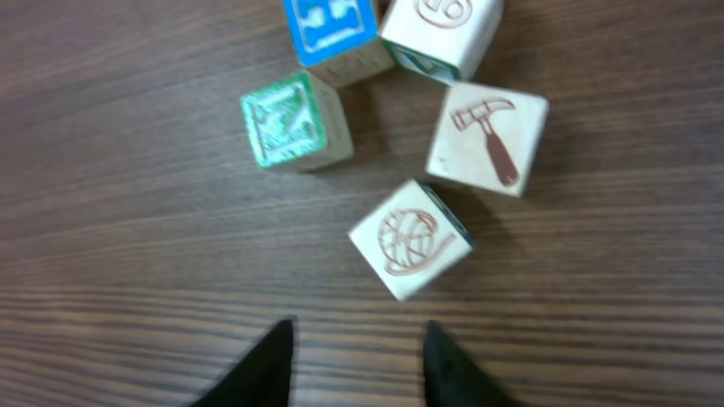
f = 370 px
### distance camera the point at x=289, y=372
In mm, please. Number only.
85

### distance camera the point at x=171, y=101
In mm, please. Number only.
187

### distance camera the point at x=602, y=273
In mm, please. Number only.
129

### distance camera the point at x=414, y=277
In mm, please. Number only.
120

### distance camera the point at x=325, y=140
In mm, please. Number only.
128

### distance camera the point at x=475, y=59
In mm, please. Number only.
129

